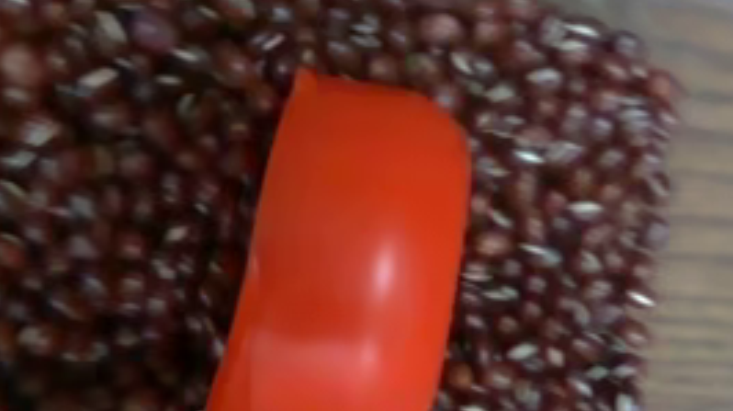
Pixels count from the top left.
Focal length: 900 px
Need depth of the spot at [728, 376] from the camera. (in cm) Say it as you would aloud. Twenty-five centimetres.
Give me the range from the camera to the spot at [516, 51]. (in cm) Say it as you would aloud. Seventeen centimetres.
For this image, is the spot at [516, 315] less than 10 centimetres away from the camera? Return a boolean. False
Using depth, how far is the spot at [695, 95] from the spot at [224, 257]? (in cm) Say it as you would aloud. Thirteen centimetres.
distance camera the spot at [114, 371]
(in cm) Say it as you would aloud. Sixteen centimetres.
